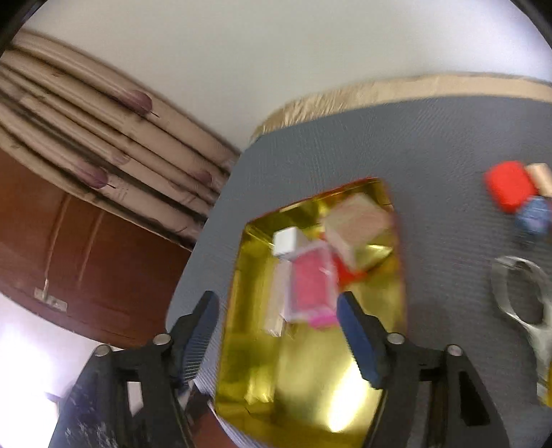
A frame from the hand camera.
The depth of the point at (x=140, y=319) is 0.71 meters.
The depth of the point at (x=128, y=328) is 0.67 meters.
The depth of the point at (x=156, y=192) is 0.71 meters.
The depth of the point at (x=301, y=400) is 0.16 meters.
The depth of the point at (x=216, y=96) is 0.52 meters.
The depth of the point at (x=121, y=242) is 0.65 meters.
